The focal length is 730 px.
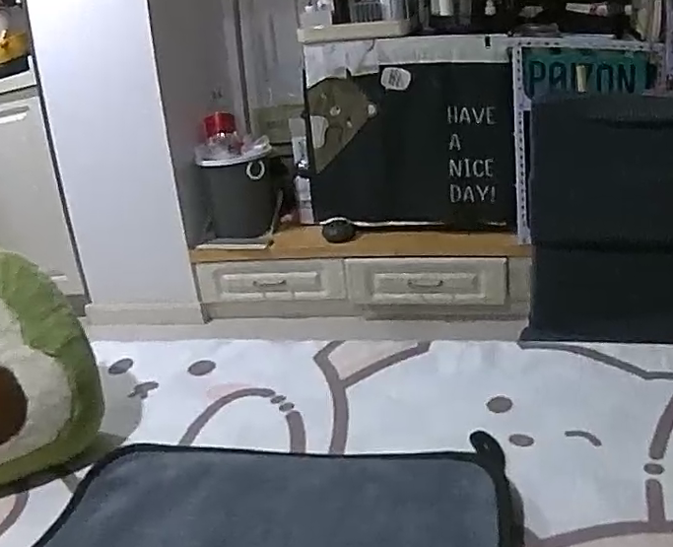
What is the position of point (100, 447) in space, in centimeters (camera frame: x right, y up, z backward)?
(-18.6, -12.9, -54.0)

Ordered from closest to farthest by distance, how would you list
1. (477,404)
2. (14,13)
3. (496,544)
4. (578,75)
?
(496,544) → (477,404) → (578,75) → (14,13)

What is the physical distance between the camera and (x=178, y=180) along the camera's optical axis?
224.4cm

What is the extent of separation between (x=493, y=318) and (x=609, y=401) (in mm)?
1666

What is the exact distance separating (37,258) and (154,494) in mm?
2248

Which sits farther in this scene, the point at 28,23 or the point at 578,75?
the point at 28,23

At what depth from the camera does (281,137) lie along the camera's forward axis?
7.984ft

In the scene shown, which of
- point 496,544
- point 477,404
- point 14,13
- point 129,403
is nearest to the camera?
point 496,544

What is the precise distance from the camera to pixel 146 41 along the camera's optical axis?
204.4cm

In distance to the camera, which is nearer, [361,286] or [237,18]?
[361,286]

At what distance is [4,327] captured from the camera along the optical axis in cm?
50.1

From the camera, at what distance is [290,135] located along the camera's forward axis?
2.43 meters

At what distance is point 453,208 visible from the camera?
7.033ft

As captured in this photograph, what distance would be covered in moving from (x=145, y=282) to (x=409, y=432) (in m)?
2.01

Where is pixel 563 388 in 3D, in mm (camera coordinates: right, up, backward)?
(172, -86, -535)

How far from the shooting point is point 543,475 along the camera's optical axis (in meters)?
0.45

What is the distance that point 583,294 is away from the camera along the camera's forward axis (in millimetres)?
1188

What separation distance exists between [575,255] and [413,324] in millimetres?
1065

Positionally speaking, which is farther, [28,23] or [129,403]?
[28,23]

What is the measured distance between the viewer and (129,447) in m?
0.51

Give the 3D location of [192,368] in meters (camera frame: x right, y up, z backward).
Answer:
(-0.126, -0.080, -0.630)

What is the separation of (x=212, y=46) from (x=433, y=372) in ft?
6.78

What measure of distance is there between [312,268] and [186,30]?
0.87m
